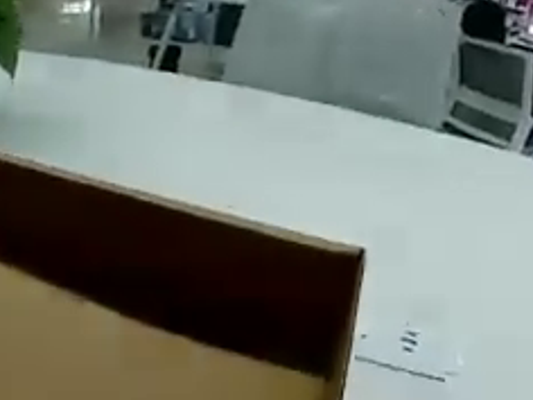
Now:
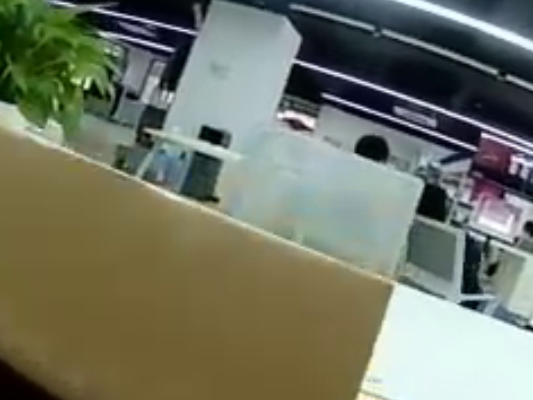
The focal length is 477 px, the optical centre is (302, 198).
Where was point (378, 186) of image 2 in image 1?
[408, 19]
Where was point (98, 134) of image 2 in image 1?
[123, 6]
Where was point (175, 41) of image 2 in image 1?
out of view
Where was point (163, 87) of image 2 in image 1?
out of view
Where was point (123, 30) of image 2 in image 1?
out of view
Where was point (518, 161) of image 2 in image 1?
out of view
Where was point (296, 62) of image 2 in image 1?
out of view
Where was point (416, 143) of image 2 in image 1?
out of view
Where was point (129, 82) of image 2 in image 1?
out of view
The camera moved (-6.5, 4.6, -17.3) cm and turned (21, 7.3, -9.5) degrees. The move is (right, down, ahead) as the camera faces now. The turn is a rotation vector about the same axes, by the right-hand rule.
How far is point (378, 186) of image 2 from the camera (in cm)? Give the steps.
Match in image 1: (408, 19)
Lens distortion: too large to triangulate
Depth ≈ 115.9 cm
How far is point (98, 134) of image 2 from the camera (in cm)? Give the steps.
Match in image 1: (123, 6)
Lens distortion: too large to triangulate
Depth ≈ 503.3 cm
